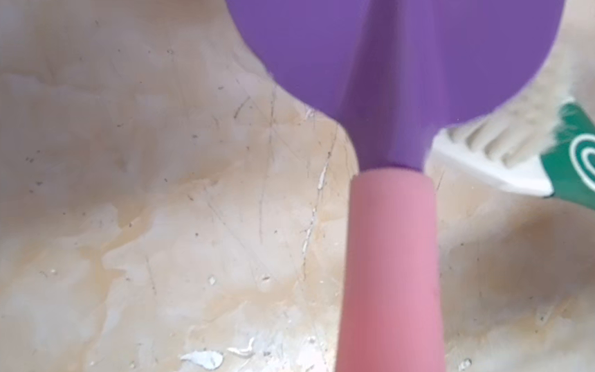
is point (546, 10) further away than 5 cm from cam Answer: Yes
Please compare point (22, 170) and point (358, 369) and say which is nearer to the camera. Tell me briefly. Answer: point (358, 369)
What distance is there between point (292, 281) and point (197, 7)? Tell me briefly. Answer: 11.6 cm or so.
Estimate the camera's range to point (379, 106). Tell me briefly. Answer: 9.2 cm.
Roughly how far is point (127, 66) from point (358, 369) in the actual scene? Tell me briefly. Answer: Estimated: 16.5 cm.
